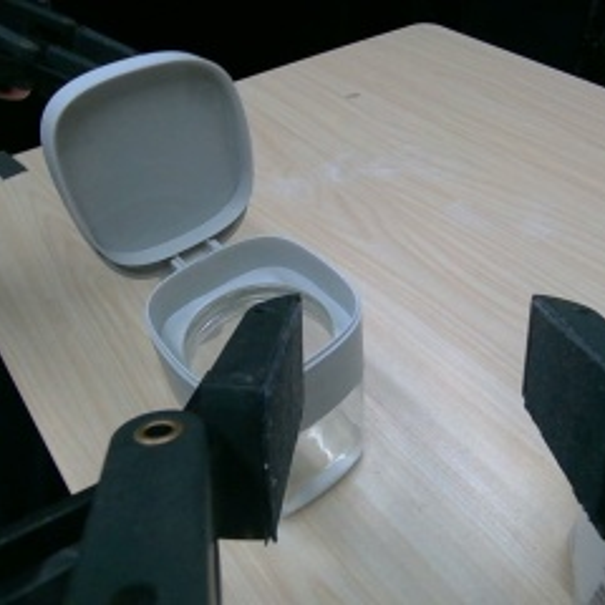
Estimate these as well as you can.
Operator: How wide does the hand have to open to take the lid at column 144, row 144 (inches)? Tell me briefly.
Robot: The width across the lid at column 144, row 144 works out to 2.9 in.
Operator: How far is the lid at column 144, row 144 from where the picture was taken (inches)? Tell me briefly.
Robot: In camera coordinates, the lid at column 144, row 144 has a depth of 8.2 in.
